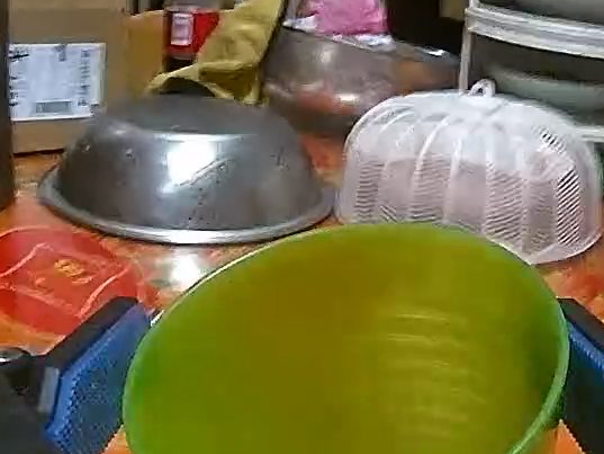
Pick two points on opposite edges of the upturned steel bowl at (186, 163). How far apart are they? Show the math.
True size ≈ 21.5 cm
Opposite edges: (53, 169), (313, 169)
Size in the image = 313 - 53 = 260 px
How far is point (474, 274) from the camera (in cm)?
15.5
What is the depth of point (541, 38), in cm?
78.9
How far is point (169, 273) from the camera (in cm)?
55.2
